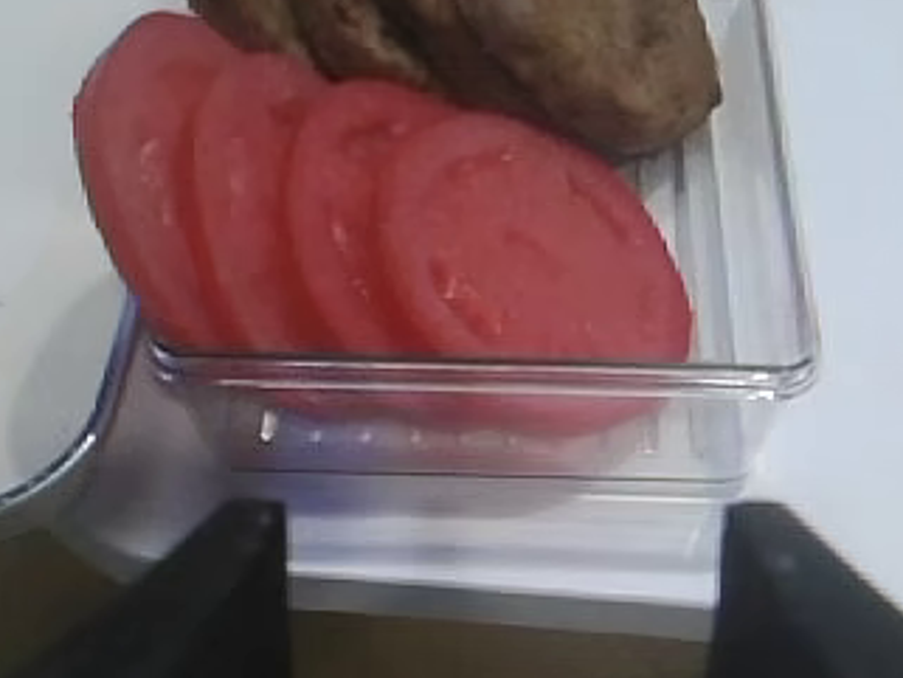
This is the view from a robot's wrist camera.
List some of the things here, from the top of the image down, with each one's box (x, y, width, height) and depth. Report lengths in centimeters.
1. red tomato slice: [73, 11, 166, 338]; 26.5 cm
2. red tomato slice: [186, 53, 140, 299]; 28.3 cm
3. red tomato slice: [287, 79, 166, 278]; 29.7 cm
4. red tomato slice: [377, 115, 315, 318]; 30.2 cm

